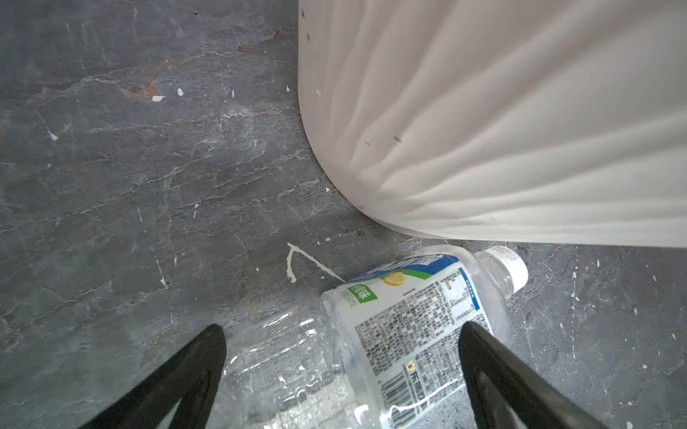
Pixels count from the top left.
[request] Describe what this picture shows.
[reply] A clear plastic bottle with a printed label and a white cap lies between two dark gripper fingers on a dark grey, veined surface, next to a large off-white object with a ridged side.
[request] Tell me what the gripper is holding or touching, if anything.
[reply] Nothing clearly; a clear plastic bottle lies between its fingers.
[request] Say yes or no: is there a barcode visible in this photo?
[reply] Yes, there is.
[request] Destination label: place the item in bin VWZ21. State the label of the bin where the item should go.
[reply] The item should go in bin VWZ21.
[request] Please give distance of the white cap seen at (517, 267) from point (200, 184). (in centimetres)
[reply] 21 centimeters.
